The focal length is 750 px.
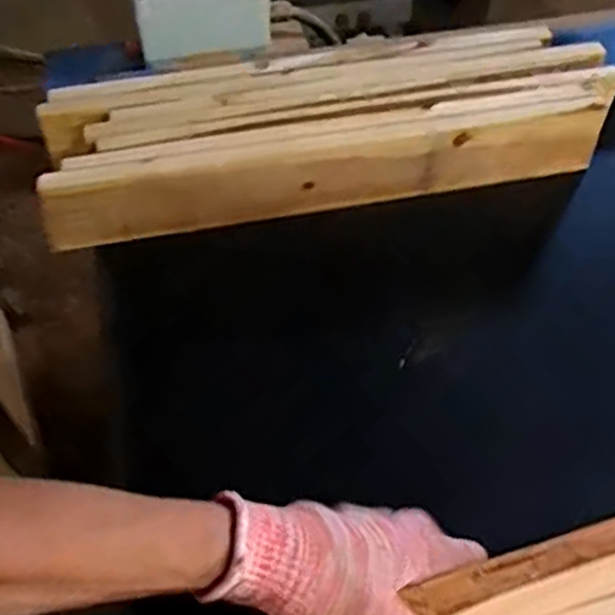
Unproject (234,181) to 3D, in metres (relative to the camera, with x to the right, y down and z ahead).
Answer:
(-0.064, -0.112, 0.661)

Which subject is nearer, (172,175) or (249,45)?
(172,175)

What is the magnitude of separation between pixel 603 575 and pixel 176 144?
0.465m

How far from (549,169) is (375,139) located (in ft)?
0.635

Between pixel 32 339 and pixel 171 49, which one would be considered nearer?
pixel 171 49

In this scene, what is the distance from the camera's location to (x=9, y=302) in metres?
1.437

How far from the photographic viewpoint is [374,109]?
68.8 cm

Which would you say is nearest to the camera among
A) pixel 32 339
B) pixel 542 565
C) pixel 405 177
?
pixel 542 565

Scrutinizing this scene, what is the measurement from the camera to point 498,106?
688 millimetres

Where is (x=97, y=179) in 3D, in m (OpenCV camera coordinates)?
(-0.177, -0.107, 0.630)

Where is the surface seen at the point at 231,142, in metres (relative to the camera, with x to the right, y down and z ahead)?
(-0.067, -0.145, 0.657)

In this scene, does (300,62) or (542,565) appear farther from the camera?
(300,62)

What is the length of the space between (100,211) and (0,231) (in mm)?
1472

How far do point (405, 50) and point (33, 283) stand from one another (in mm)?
1147

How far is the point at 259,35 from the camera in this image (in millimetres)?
749

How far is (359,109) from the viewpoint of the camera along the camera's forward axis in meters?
0.688

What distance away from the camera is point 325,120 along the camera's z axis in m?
0.679

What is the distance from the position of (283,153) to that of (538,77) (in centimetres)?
26.5

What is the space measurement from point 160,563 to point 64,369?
147.0 cm

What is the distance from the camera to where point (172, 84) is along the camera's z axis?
27.59 inches

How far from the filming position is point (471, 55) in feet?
2.426

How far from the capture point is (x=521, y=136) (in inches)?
27.41

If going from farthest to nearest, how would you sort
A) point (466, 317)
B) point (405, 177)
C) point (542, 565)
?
point (405, 177), point (466, 317), point (542, 565)
